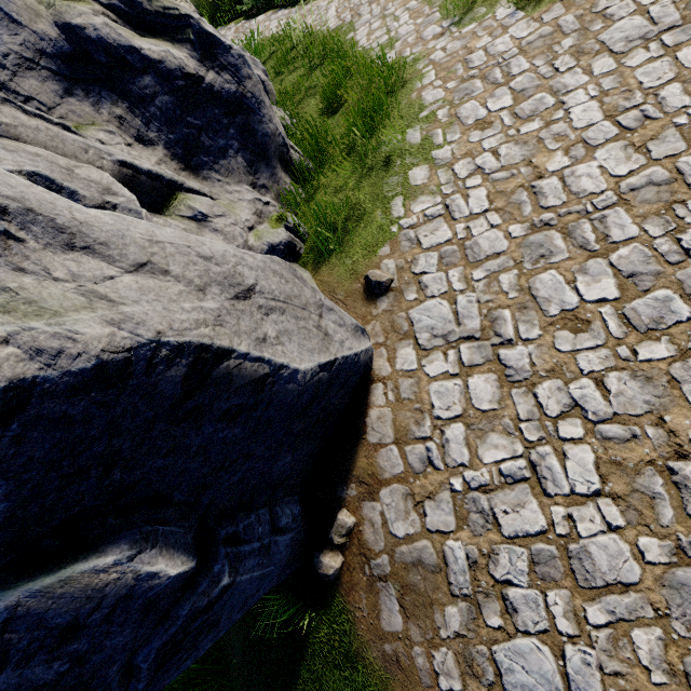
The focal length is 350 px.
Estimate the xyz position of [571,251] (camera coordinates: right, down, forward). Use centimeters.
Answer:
(210, -88, 321)

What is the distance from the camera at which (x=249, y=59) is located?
708 cm

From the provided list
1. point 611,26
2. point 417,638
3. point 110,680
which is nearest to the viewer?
point 110,680

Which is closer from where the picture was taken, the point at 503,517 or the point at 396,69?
the point at 503,517

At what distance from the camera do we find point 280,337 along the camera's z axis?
6.98 feet

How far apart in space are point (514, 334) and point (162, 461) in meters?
2.94

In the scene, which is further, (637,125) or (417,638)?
(637,125)

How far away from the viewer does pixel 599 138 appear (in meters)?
3.50

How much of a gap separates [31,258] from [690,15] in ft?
20.0

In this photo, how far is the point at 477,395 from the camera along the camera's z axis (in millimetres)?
3125

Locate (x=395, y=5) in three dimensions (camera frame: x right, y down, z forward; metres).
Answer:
(1.06, -7.17, 7.29)

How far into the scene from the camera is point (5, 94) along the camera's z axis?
118 inches

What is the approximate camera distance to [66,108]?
3260mm

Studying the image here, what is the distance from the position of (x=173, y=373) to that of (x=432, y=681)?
10.3 feet

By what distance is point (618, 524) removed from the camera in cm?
249

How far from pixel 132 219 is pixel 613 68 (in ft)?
16.5

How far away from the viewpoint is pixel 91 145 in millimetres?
2938

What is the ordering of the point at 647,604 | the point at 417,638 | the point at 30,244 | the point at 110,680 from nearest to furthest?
the point at 30,244 → the point at 110,680 → the point at 647,604 → the point at 417,638

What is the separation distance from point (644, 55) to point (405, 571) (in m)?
5.69

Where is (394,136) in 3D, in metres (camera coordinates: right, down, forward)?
(0.64, -2.74, 4.53)

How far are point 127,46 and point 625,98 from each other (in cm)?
503

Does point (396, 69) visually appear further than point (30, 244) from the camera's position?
Yes

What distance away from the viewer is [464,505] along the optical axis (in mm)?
2922
